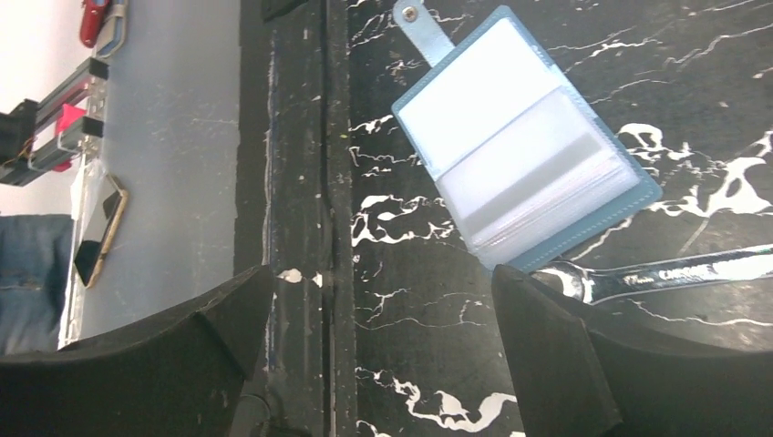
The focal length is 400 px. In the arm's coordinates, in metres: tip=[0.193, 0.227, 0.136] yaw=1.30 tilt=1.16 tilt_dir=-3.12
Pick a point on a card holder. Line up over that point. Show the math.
Card holder: pixel (541, 179)
Going straight down, the gripper lands at: (489, 284)
Offset right in the picture ≈ 0.041 m
Offset up in the picture ≈ 0.056 m
Picture right, in the arm's axes = (cos(yaw), sin(yaw)) = (cos(1.30), sin(1.30)) = (0.267, 0.964)
Picture up, in the arm's axes = (-sin(yaw), cos(yaw)) = (-0.964, 0.267)
Move = offset right × picture right + offset up × picture up = 0.041 × (0.267, 0.964) + 0.056 × (-0.964, 0.267) = (-0.043, 0.054) m
Target = tip + move = (0.193, 0.227) + (-0.043, 0.054) = (0.150, 0.281) m
Length of the move = √((-0.043)² + 0.054²) = 0.069 m
Lined up already (within 0.02 m)? 0.069 ≥ 0.02, so no
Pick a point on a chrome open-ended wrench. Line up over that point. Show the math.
Chrome open-ended wrench: pixel (592, 286)
Going straight down, the gripper lands at: (489, 284)
Offset right in the picture ≈ 0.059 m
Offset up in the picture ≈ -0.003 m
Picture right, in the arm's axes = (cos(yaw), sin(yaw)) = (cos(1.30), sin(1.30)) = (0.267, 0.964)
Picture up, in the arm's axes = (-sin(yaw), cos(yaw)) = (-0.964, 0.267)
Move = offset right × picture right + offset up × picture up = 0.059 × (0.267, 0.964) + (-0.003) × (-0.964, 0.267) = (0.019, 0.056) m
Target = tip + move = (0.193, 0.227) + (0.019, 0.056) = (0.212, 0.283) m
Length of the move = √(0.019² + 0.056²) = 0.059 m
Lined up already (within 0.02 m)? 0.059 ≥ 0.02, so no
